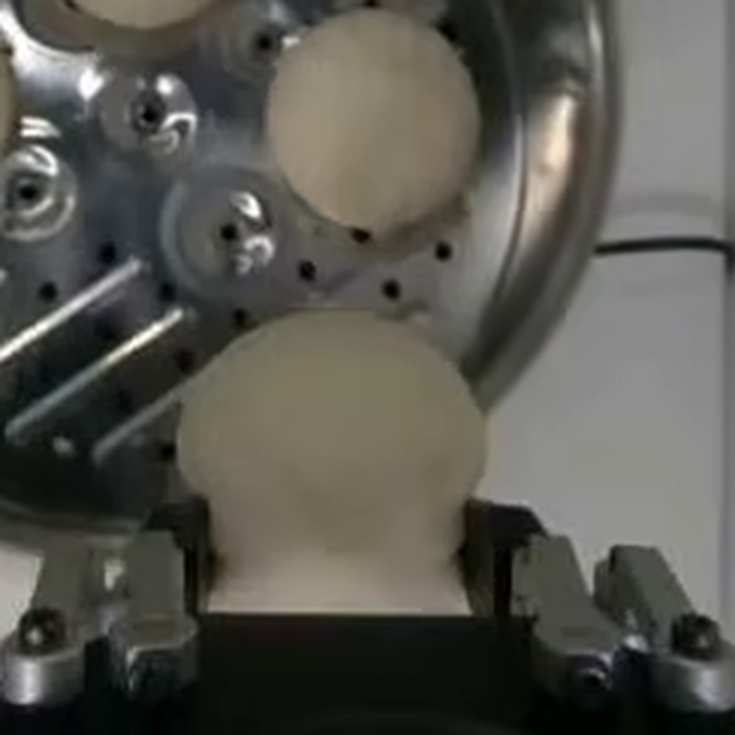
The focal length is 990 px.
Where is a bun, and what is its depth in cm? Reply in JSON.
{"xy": [329, 453], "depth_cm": 22.4}
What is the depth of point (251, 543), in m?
0.22
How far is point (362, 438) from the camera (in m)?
0.23
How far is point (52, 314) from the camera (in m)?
0.34
